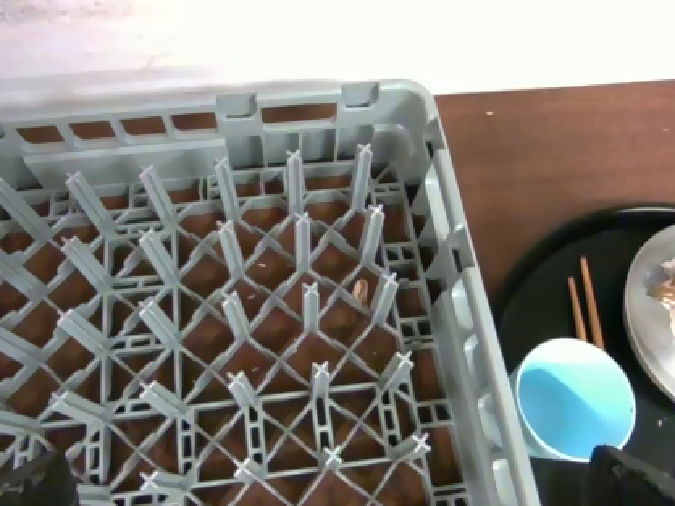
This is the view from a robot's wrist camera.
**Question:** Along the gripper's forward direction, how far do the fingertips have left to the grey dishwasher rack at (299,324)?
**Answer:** 30 centimeters.

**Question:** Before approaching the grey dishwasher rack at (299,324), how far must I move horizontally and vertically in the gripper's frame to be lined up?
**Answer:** Left 3 centimeters, down 14 centimeters.

